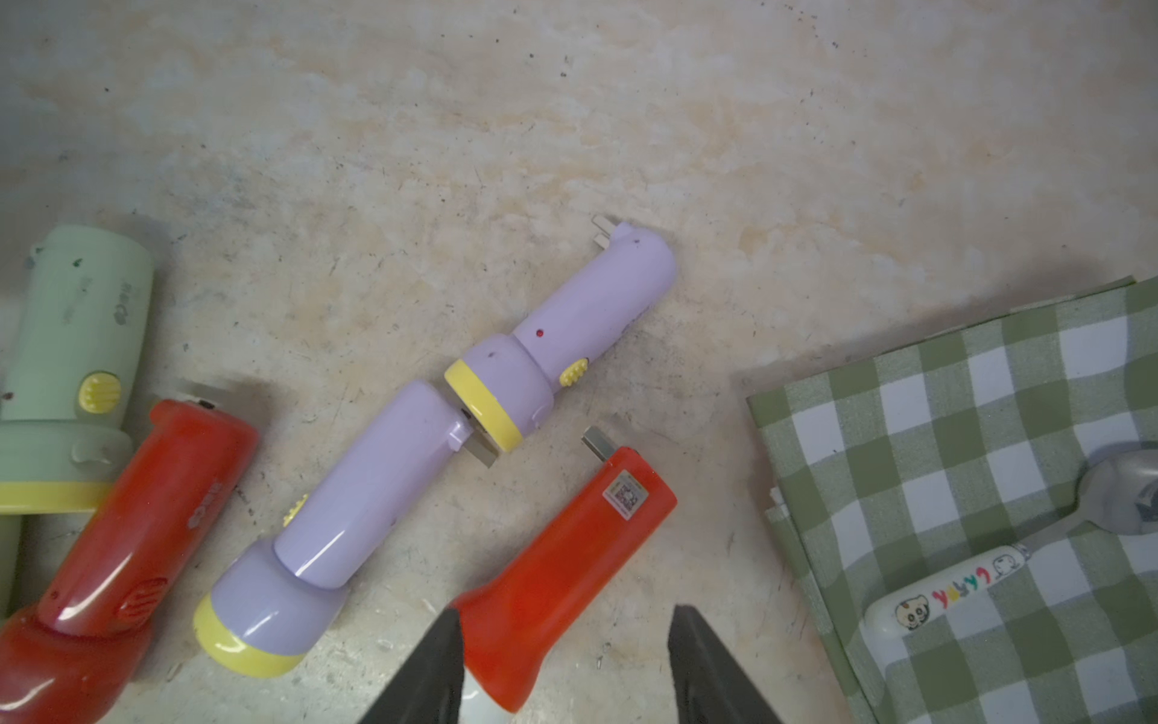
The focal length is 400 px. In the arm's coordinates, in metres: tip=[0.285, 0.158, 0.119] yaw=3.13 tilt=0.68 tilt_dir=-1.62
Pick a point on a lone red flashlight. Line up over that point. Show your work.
Lone red flashlight: at (564, 564)
Spot straight below the gripper: (568, 557)
Gap right in the picture ≈ -0.002 m
Gap up in the picture ≈ -0.003 m
Picture right, in the arm's axes = (cos(yaw), sin(yaw)) = (cos(3.13), sin(3.13)) = (-1.000, 0.012)
Picture up, in the arm's axes = (-sin(yaw), cos(yaw)) = (-0.012, -1.000)
Move = gap right × picture right + gap up × picture up = -0.002 × (-1.000, 0.012) + (-0.003) × (-0.012, -1.000) = (0.002, 0.003) m
Goal = tip + move = (0.285, 0.158) + (0.002, 0.003) = (0.287, 0.161) m
Length of the move = √(0.002² + 0.003²) = 0.004 m
Lined up already (within 0.02 m)? 0.004 < 0.02, so yes
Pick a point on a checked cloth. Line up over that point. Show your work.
Checked cloth: at (971, 407)
Spot straight below the gripper: (568, 557)
Gap right in the picture ≈ 0.193 m
Gap up in the picture ≈ 0.062 m
Picture right, in the arm's axes = (cos(yaw), sin(yaw)) = (cos(3.13), sin(3.13)) = (-1.000, 0.012)
Picture up, in the arm's axes = (-sin(yaw), cos(yaw)) = (-0.012, -1.000)
Move = gap right × picture right + gap up × picture up = 0.193 × (-1.000, 0.012) + 0.062 × (-0.012, -1.000) = (-0.194, -0.060) m
Goal = tip + move = (0.285, 0.158) + (-0.194, -0.060) = (0.091, 0.098) m
Length of the move = √((-0.194)² + (-0.060)²) = 0.203 m
Lined up already (within 0.02 m)? 0.203 ≥ 0.02, so no
